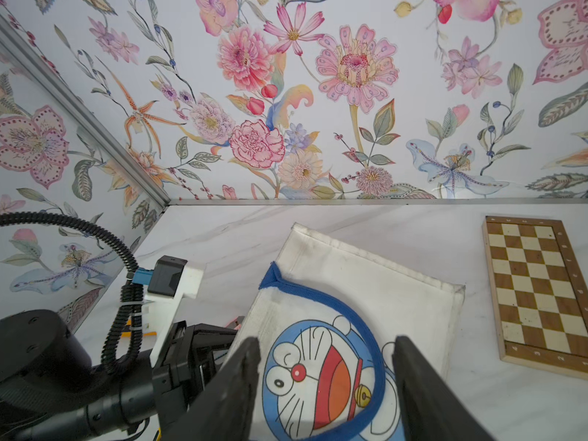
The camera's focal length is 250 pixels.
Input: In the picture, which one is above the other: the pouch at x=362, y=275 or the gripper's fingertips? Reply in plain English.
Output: The pouch at x=362, y=275 appears above the gripper's fingertips in the picture.
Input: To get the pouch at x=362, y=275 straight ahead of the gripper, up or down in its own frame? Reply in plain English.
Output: In the end effector's frame, pointing straight at the pouch at x=362, y=275 requires the gripper to move down.
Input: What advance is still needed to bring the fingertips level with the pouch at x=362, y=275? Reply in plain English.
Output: The along-axis distance from the fingertips to the pouch at x=362, y=275 works out to 15.5 cm.
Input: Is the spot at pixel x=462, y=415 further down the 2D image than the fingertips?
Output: Yes.
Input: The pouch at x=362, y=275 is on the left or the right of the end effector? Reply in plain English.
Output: The pouch at x=362, y=275 is positioned to the gripper's right.
